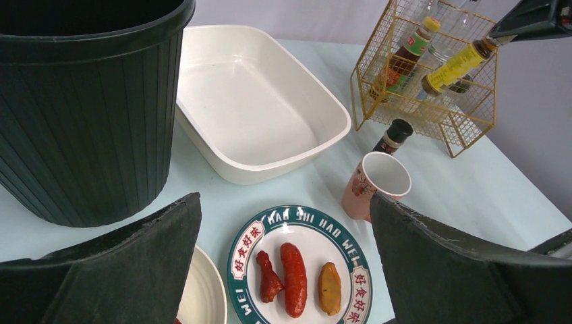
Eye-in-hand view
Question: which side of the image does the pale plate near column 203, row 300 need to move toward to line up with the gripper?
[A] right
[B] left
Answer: A

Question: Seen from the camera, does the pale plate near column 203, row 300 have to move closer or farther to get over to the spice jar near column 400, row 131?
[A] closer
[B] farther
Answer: B

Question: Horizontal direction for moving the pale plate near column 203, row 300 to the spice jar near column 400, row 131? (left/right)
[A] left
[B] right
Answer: B

